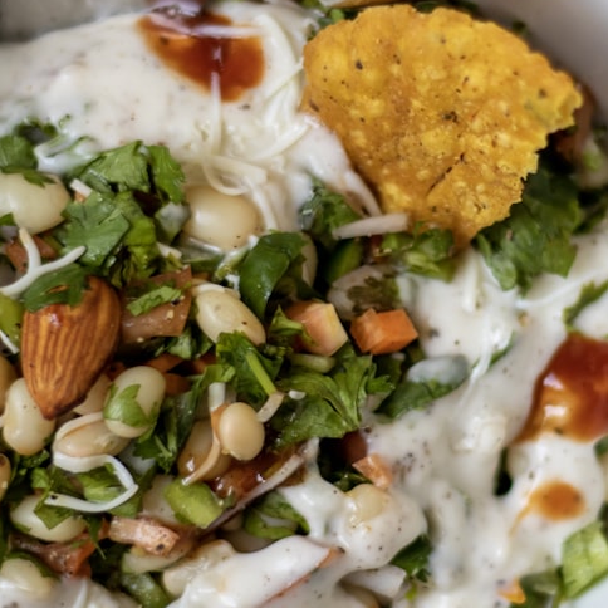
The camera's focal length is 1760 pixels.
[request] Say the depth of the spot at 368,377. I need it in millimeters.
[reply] 303 millimeters
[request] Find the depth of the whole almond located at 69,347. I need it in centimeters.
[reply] 28.8 centimeters
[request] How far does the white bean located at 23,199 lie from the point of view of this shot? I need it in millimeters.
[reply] 294 millimeters
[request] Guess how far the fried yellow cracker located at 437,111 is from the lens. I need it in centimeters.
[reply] 29.4 centimeters
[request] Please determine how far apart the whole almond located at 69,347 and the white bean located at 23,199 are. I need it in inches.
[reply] 1.1 inches
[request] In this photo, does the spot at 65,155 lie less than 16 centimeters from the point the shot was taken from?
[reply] No
